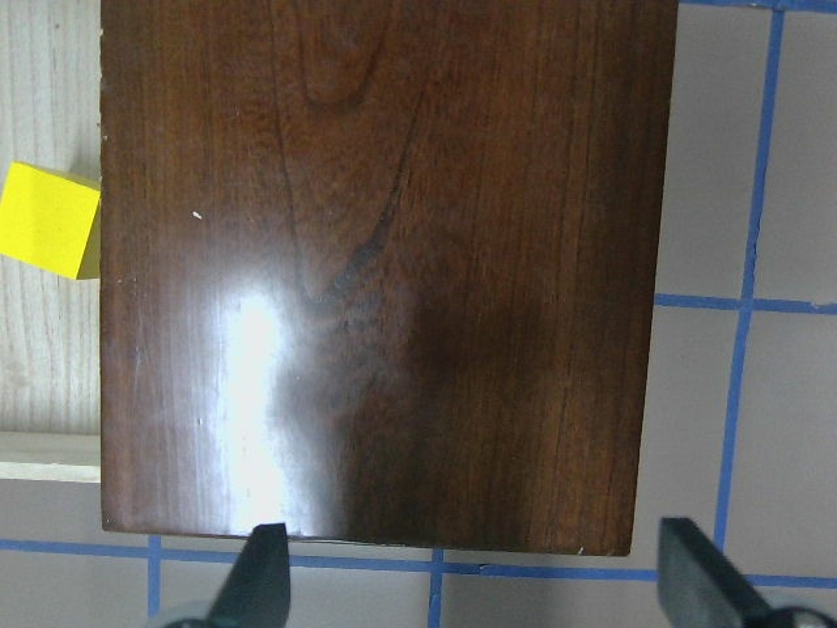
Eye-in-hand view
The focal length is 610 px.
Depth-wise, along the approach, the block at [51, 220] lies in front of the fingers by 16.9 cm.
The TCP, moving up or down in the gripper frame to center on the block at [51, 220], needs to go 8.9 cm up.
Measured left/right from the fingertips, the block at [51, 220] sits 21.0 cm to the left.
